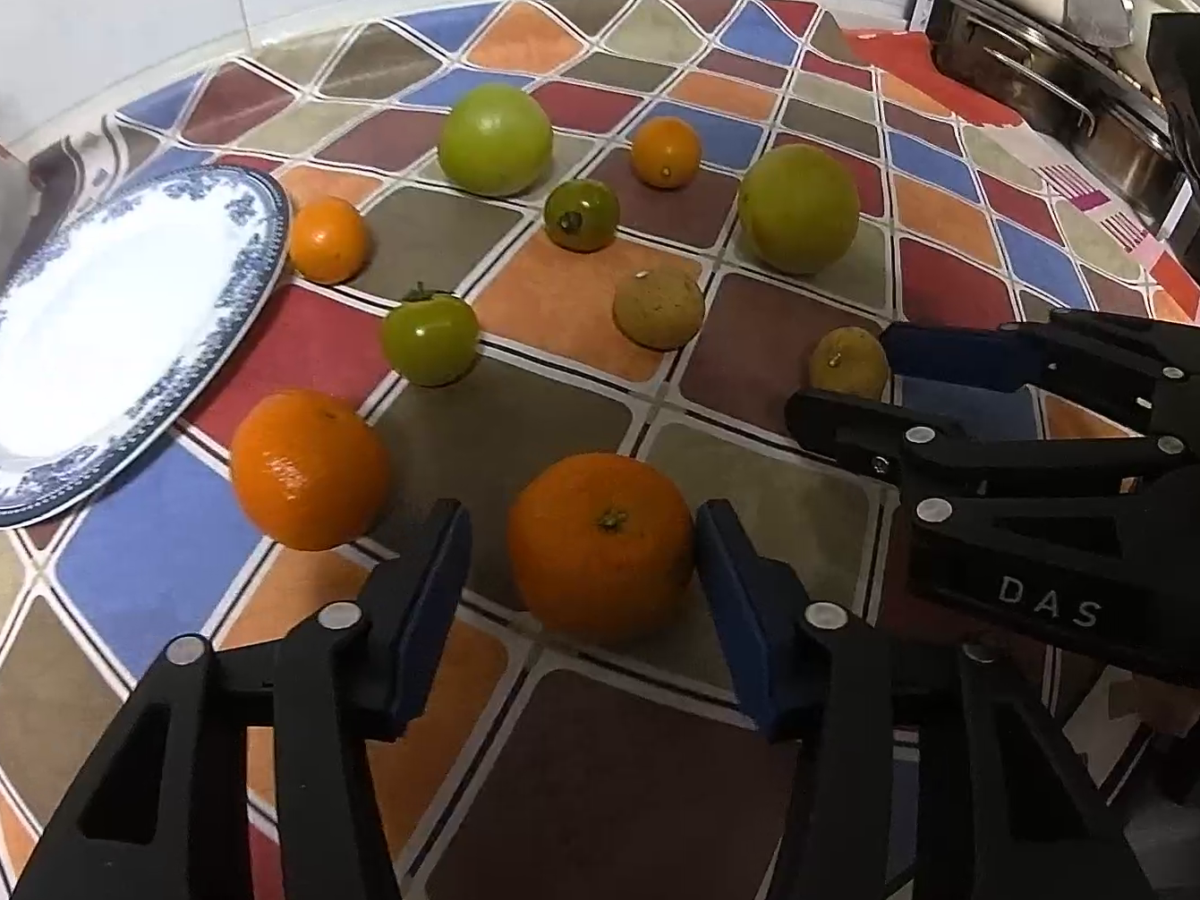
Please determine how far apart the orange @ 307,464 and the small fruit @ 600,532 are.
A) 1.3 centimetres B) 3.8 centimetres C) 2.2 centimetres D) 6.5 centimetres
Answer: D
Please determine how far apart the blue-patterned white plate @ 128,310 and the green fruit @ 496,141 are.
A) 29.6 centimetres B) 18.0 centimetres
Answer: B
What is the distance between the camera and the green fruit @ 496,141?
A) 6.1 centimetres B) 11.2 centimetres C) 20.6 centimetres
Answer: C
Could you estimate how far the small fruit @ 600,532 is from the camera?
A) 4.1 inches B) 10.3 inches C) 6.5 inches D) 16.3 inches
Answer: A
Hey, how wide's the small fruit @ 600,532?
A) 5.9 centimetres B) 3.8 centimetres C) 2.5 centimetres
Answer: B
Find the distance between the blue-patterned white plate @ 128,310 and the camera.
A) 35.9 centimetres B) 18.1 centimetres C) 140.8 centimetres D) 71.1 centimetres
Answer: B
